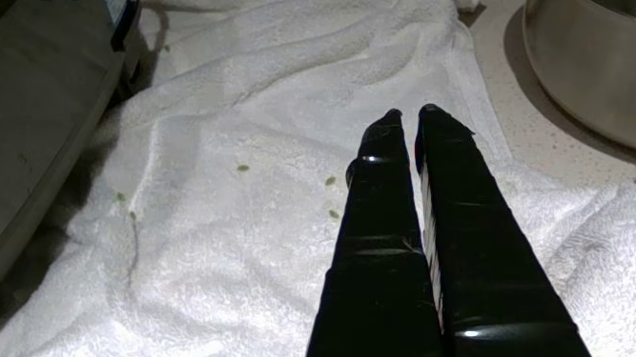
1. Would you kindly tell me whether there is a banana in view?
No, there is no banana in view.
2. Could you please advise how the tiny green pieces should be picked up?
Gently, with a light pinch
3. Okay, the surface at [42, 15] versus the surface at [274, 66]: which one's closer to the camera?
the surface at [42, 15]
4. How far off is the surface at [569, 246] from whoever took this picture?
291 mm
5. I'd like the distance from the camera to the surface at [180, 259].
372 mm
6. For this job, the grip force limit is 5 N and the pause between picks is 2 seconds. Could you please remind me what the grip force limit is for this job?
5 N
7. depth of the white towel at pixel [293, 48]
493 mm
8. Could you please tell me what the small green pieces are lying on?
A white towel
